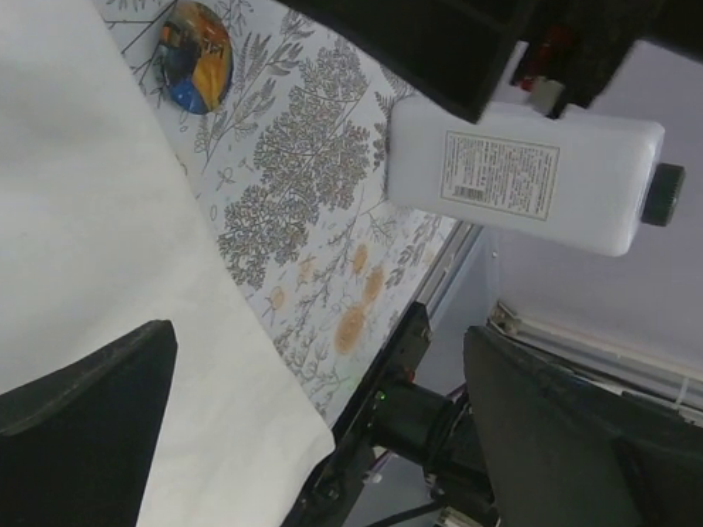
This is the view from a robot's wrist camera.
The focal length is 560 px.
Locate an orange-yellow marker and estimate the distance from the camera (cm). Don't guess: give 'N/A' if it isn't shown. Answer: N/A
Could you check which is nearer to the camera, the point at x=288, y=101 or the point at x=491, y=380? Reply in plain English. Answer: The point at x=491, y=380 sits closer.
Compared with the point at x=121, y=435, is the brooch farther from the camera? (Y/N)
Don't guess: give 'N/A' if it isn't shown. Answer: Y
